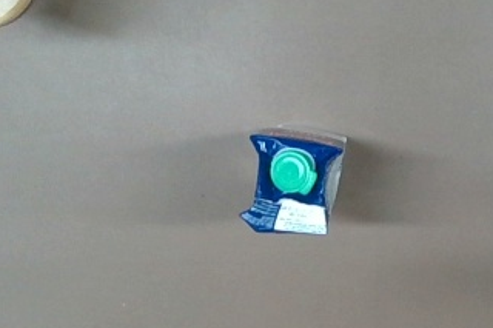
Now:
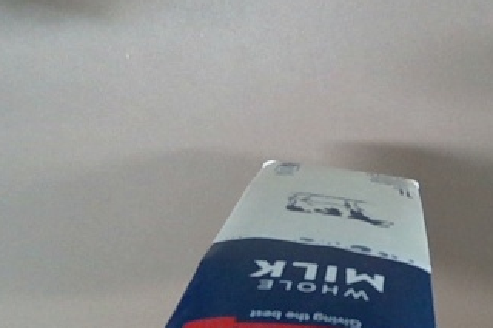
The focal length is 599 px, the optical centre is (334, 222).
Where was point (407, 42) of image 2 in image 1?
[299, 58]
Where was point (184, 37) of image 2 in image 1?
[162, 49]
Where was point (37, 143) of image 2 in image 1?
[59, 114]
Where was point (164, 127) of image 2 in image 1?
[145, 105]
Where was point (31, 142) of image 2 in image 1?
[55, 113]
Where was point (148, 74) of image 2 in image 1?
[138, 71]
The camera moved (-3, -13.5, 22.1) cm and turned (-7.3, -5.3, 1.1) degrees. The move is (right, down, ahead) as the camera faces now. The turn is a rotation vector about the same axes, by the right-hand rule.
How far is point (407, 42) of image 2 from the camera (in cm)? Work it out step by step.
Match in image 1: (299, 58)
Lens distortion: small
Without the rotation = (299, 58) rotated by (7.3, 5.3, -1.1) degrees = (350, -27)
Shift in y = -27 - 42 = -69 px
Pixels from centre = -27 - 222 = -249 px
Depth = (focal length · move down - pixels from centre · move ahead) / shift = (599 · (-13.5) - (-249) · 22.1) / (-69) = (-8086.5 - (-5502.9)) / (-69) = -2583.6 / (-69) = 37.4 cm
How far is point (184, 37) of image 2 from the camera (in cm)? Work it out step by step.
Match in image 1: (162, 49)
Lens distortion: small
Without the rotation = (162, 49) rotated by (7.3, 5.3, -1.1) degrees = (210, -29)
Shift in y = -29 - 37 = -66 px
Pixels from centre = -29 - 222 = -251 px
Depth = (focal length · move down - pixels from centre · move ahead) / shift = (599 · (-13.5) - (-251) · 22.1) / (-66) = (-8086.5 - (-5547.1)) / (-66) = -2539.4 / (-66) = 38.5 cm
